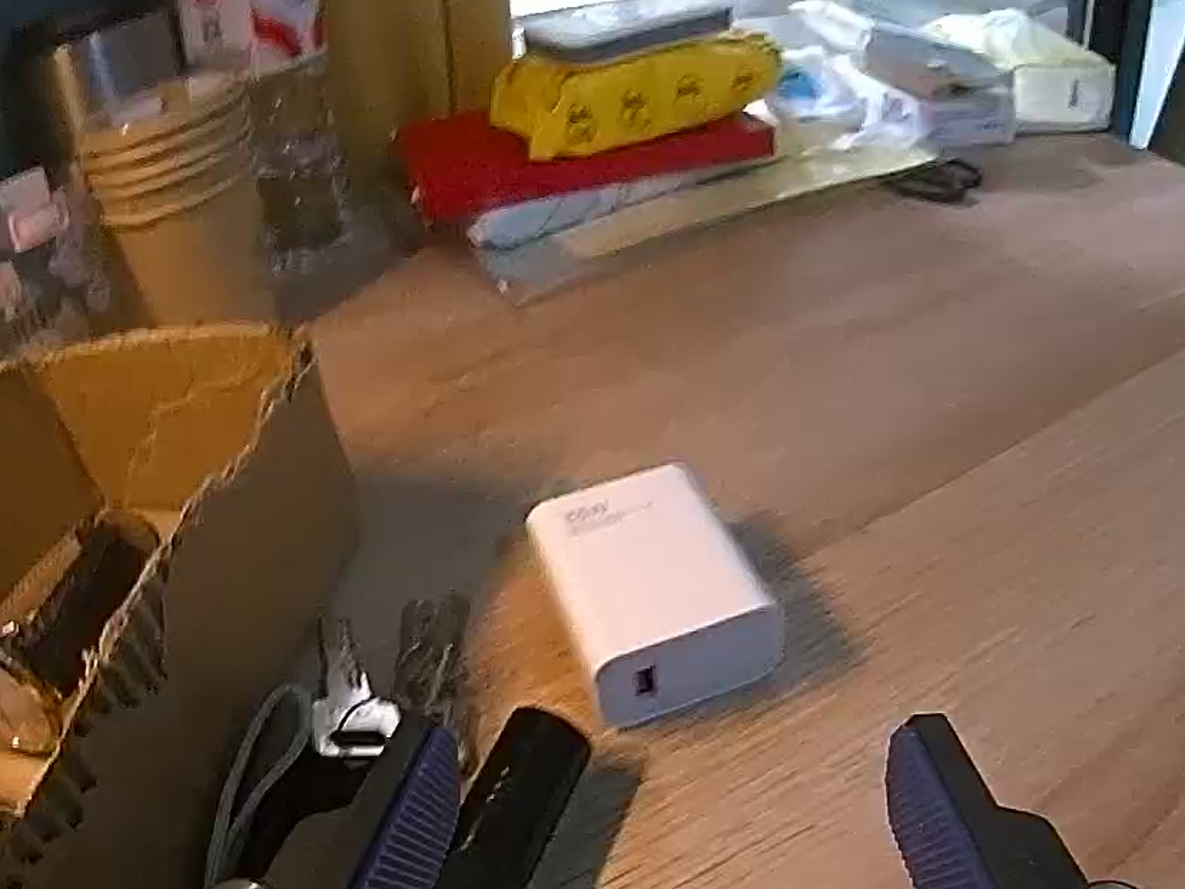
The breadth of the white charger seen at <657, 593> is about 1.8 inches.
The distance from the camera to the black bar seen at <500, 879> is 6.4 inches.
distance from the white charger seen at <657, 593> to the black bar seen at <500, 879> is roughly 2.9 inches
